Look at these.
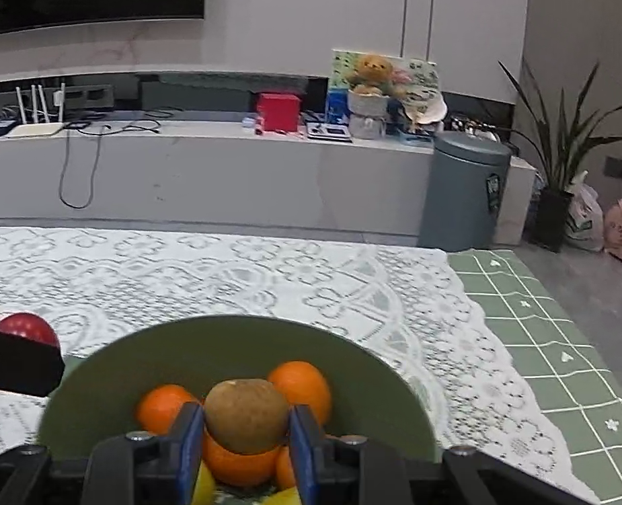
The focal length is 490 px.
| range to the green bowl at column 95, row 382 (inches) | 10.3 |
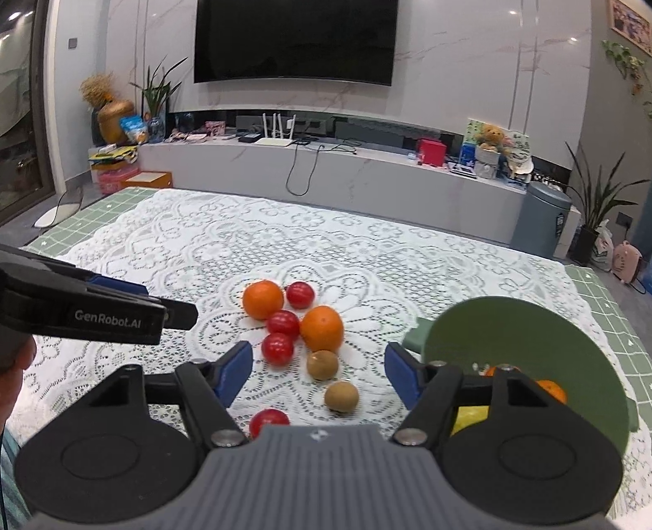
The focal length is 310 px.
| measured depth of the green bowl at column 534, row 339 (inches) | 9.9 |
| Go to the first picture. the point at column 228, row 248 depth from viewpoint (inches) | 23.5 |
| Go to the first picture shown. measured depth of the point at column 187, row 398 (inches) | 11.2 |
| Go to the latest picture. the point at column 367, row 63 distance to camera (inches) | 54.8 |
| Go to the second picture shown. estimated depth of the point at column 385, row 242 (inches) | 20.0 |
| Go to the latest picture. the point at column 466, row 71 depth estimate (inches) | 52.9 |
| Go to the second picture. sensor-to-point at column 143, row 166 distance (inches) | 72.1 |
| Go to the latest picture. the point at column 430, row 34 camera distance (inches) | 50.5 |
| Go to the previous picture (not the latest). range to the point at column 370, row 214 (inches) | 67.9 |
